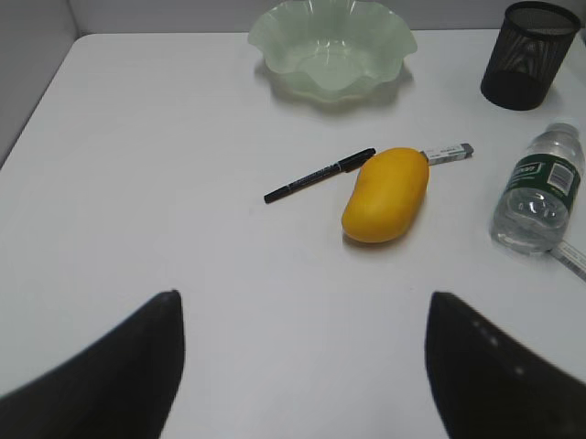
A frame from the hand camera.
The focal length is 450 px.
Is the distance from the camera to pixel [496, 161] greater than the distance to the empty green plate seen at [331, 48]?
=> No
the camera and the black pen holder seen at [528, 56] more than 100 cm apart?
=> No
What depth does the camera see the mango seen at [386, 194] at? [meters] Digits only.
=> 0.401
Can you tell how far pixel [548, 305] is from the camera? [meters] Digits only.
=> 0.390
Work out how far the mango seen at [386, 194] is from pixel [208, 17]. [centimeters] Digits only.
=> 44.3
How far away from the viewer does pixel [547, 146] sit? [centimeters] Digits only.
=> 44.2
